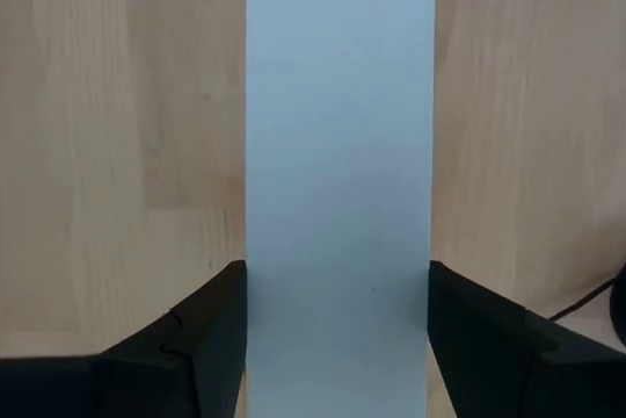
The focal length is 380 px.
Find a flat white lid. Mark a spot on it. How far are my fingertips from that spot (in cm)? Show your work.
Where the fingertips would meet: pixel (332, 275), depth ≈ 10.9 cm
Flat white lid: pixel (337, 174), depth ≈ 9.5 cm
Forward = object depth − fingertip depth = 9.5 − 10.9 = -1.4 cm
Right of the fingertips ≈ 0.0 cm
Down from the fingertips ≈ -2.8 cm
Total distance = √(forward² + right² + down²) = √((-1.4)² + 0.0² + (-2.8)²) = 3.1 cm
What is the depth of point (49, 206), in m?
0.180
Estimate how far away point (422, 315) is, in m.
0.096
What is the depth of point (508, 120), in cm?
16.5
